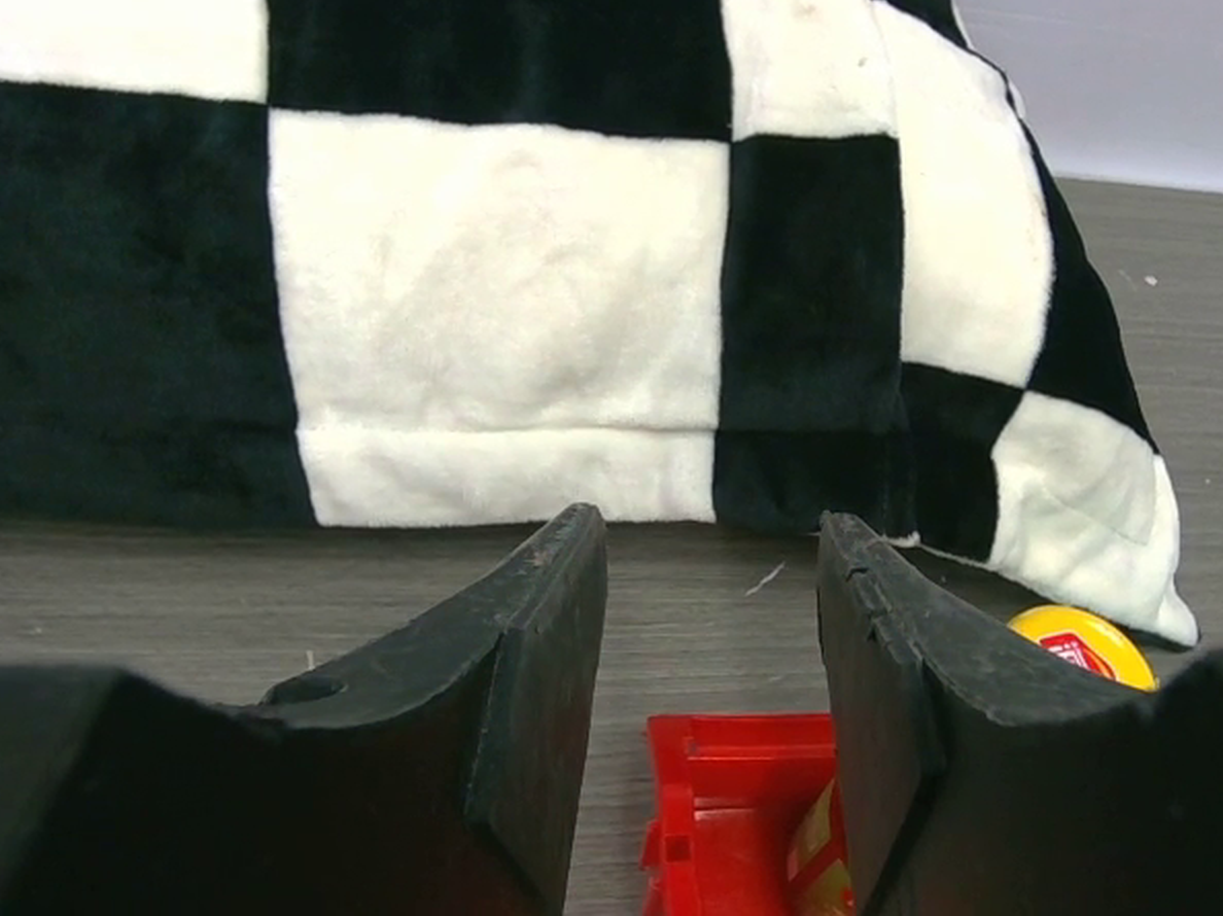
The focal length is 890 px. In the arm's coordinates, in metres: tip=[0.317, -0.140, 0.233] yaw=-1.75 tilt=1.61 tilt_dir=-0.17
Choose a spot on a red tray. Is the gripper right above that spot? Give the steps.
Red tray: at (740, 766)
Where the gripper would land: (605, 893)
Error right in the image ≈ 0.040 m
Error up in the image ≈ 0.032 m
Image right, in the arm's axes = (cos(yaw), sin(yaw)) = (cos(-1.75), sin(-1.75)) = (-0.178, -0.984)
Image up, in the arm's axes = (-sin(yaw), cos(yaw)) = (0.984, -0.178)
Move = error right * image right + error up * image up = 0.040 * (-0.178, -0.984) + 0.032 * (0.984, -0.178) = (0.024, -0.045) m
Goal = tip + move = (0.317, -0.140) + (0.024, -0.045) = (0.341, -0.185) m
Length of the move = sqrt(0.024^2 + (-0.045)^2) = 0.051 m
Lined up (within 0.02 m)? 0.051 >= 0.02, so no
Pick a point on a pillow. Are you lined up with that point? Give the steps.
Pillow: at (381, 227)
Where the gripper would land: (605, 893)
Error right in the image ≈ -0.096 m
Error up in the image ≈ 0.147 m
Image right, in the arm's axes = (cos(yaw), sin(yaw)) = (cos(-1.75), sin(-1.75)) = (-0.178, -0.984)
Image up, in the arm's axes = (-sin(yaw), cos(yaw)) = (0.984, -0.178)
Move = error right * image right + error up * image up = -0.096 * (-0.178, -0.984) + 0.147 * (0.984, -0.178) = (0.162, 0.068) m
Goal = tip + move = (0.317, -0.140) + (0.162, 0.068) = (0.479, -0.072) m
Length of the move = sqrt(0.162^2 + 0.068^2) = 0.176 m
Lined up (within 0.02 m)? 0.176 >= 0.02, so no
